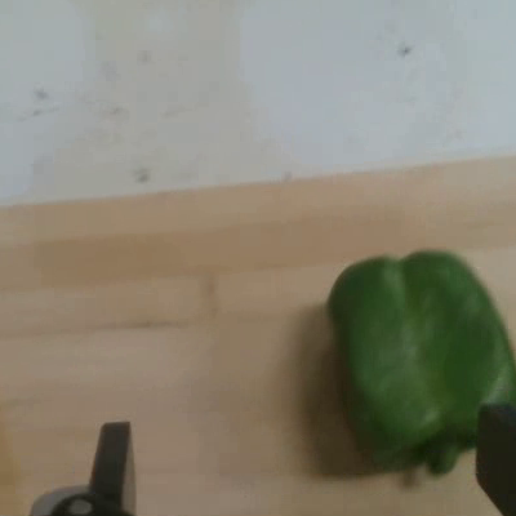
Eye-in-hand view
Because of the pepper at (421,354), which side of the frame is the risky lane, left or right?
right
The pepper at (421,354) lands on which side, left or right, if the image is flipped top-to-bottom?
right
